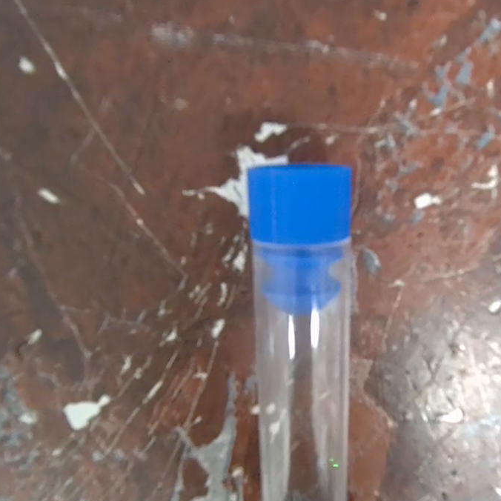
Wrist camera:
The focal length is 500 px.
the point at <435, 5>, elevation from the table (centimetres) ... 0.0
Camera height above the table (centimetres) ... 8.4
